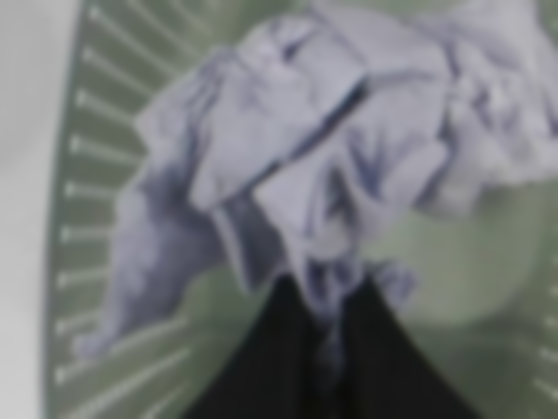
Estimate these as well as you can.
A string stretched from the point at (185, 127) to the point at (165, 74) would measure 10.4 centimeters.
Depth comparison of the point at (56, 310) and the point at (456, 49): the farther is the point at (56, 310).
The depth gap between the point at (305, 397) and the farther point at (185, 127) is 2.5 centimeters.
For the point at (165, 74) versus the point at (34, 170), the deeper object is the point at (34, 170).
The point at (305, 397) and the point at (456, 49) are 5.9 centimeters apart.
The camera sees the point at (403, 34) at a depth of 10.8 centimeters.
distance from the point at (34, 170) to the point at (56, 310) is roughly 10.8 centimeters
